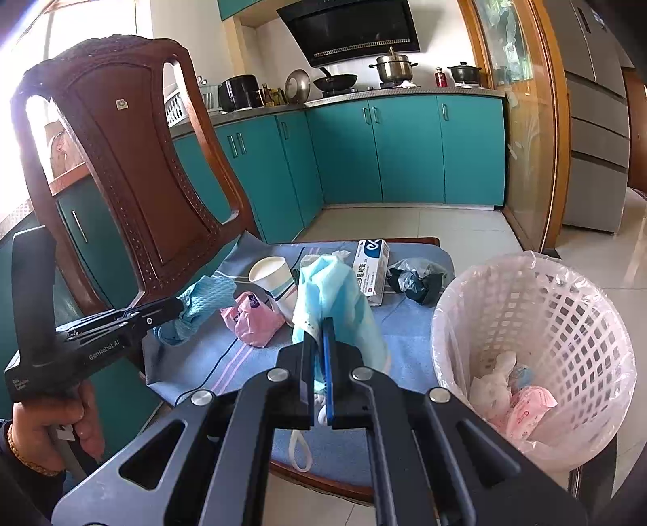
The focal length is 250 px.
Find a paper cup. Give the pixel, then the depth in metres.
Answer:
[273,275], 0.301 metres

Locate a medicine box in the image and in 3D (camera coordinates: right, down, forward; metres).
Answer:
(370, 265), at (0.075, 0.004, 0.366)

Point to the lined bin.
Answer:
(538, 324)

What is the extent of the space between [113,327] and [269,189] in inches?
44.60

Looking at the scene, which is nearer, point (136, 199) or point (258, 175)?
point (136, 199)

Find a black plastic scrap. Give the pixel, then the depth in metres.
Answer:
[413,281], 0.294 metres

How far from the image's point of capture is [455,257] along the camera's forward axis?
1.064 m

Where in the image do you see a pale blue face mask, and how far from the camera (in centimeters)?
(340,300), 11.2 centimeters

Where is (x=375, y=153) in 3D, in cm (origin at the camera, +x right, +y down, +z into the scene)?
(34.3, -68.3, 143.4)

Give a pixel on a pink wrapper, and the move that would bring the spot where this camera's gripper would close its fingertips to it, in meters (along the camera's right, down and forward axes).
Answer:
(253, 320), offset (-0.086, 0.036, 0.173)

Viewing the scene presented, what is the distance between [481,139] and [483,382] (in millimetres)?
1416

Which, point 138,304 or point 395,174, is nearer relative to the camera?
point 138,304

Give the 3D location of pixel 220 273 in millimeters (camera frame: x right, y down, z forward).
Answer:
(-213, 22, 501)

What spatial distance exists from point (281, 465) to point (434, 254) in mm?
371

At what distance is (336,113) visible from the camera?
1.356m

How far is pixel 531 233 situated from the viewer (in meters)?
0.881

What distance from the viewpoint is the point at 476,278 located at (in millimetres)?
262

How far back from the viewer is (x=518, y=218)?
1068mm

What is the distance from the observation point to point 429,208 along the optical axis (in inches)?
58.92

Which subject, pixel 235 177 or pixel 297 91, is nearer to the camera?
pixel 235 177

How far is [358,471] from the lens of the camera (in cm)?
15.6

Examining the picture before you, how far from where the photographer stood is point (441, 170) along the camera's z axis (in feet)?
4.376

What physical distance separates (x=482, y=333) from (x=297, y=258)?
0.355 m
